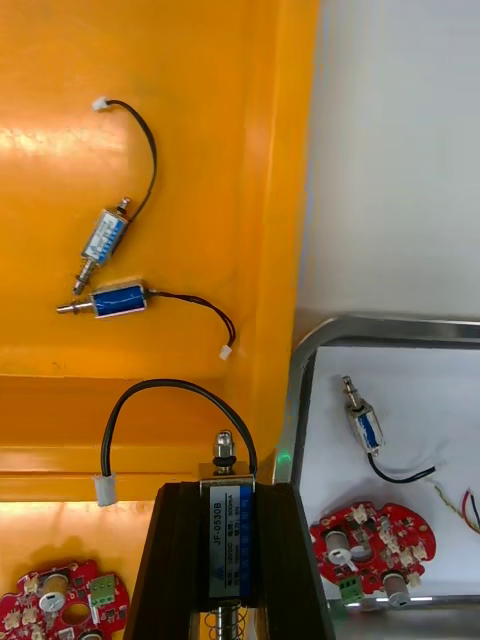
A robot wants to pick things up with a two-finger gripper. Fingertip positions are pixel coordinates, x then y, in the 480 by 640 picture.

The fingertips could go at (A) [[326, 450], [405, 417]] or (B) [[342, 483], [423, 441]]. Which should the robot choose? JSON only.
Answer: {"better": "A", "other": "misses"}

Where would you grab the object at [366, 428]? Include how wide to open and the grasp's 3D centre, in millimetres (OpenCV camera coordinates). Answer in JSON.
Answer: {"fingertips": [[333, 427], [386, 405]], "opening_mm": 38, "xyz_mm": [86, 71, 262]}

